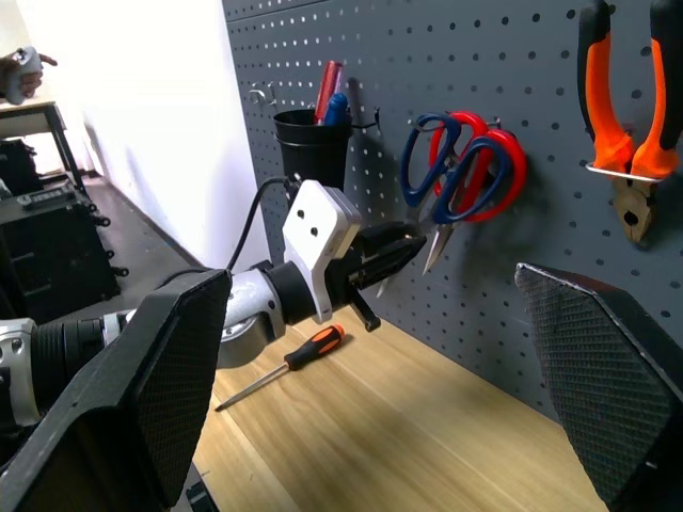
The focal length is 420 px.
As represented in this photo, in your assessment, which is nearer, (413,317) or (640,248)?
(640,248)

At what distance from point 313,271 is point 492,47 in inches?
8.81

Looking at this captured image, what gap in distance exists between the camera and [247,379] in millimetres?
518

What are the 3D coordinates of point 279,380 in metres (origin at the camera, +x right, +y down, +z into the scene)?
(-0.065, 0.152, 0.509)

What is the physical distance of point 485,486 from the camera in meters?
0.36

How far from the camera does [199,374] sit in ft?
0.26

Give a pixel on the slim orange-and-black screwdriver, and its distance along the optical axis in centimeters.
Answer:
(283, 366), 52.4 centimeters

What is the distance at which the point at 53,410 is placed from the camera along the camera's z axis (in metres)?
0.06

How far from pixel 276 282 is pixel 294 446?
0.639 feet

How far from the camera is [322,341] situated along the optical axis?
0.54 meters

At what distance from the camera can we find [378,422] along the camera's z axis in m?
0.44

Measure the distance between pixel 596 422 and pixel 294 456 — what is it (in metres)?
0.39

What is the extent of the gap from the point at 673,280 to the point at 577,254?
65 millimetres

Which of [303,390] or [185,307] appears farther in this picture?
[303,390]

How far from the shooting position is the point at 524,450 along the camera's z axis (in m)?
0.39

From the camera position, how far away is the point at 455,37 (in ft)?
1.14

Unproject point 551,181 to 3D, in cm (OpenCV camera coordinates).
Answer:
(17.2, -5.8, 32.9)

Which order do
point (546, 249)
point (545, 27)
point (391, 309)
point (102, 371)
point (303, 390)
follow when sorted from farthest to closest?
1. point (391, 309)
2. point (303, 390)
3. point (546, 249)
4. point (545, 27)
5. point (102, 371)
